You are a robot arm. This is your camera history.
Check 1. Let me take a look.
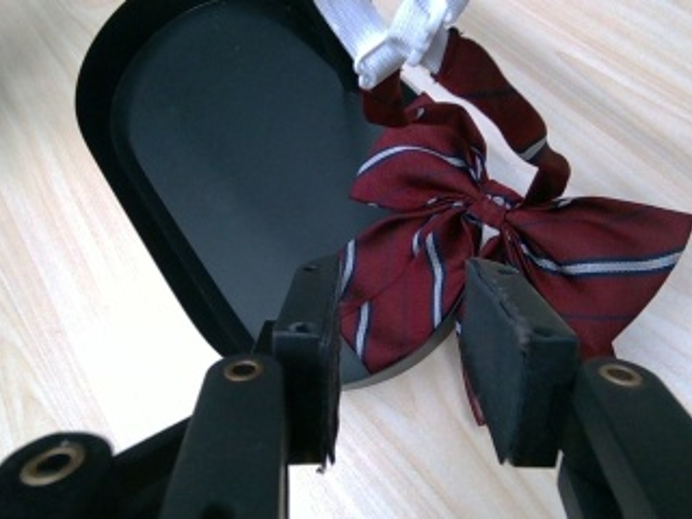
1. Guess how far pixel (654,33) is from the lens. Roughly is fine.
24cm
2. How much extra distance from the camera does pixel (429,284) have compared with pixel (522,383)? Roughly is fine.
14cm
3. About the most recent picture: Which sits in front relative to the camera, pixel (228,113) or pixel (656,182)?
Pixel (656,182)
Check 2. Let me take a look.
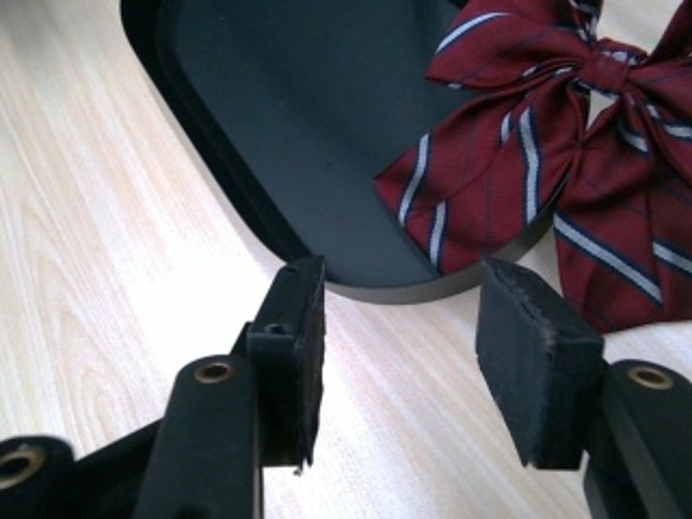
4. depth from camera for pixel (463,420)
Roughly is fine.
18cm
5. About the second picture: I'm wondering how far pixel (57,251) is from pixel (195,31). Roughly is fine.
15cm
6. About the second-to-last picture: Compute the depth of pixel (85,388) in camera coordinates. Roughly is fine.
26cm
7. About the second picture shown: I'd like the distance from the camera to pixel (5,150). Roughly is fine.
31cm
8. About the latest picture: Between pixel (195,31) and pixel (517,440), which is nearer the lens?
Pixel (517,440)
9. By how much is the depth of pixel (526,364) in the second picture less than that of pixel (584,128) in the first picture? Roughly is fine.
16cm
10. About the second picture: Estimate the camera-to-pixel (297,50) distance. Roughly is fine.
26cm
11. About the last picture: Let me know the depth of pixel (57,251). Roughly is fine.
27cm
